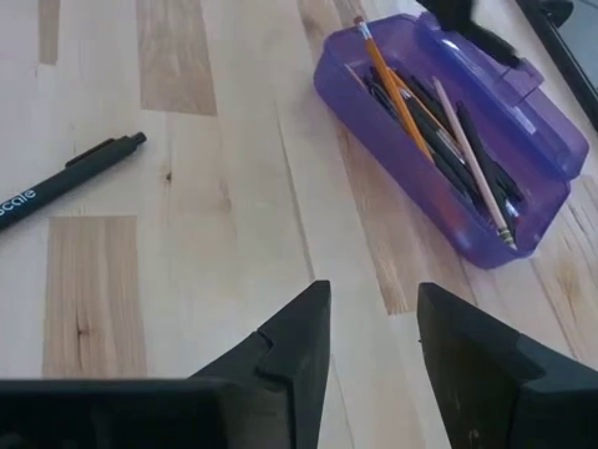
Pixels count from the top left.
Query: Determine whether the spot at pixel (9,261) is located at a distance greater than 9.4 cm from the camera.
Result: Yes
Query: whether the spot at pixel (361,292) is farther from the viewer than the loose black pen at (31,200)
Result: Yes
